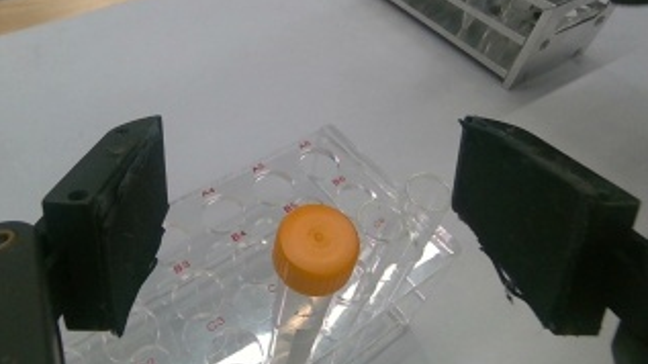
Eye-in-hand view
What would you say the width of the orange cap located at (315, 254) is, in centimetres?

2.0 cm.

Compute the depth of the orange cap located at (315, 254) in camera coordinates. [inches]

4.1 in.

